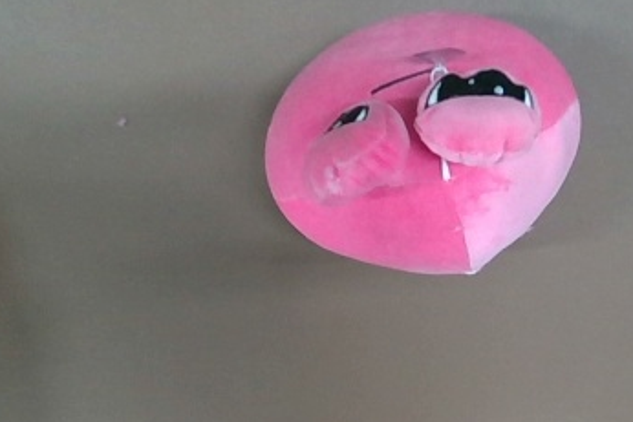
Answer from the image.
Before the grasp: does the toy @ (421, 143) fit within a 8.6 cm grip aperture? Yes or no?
no

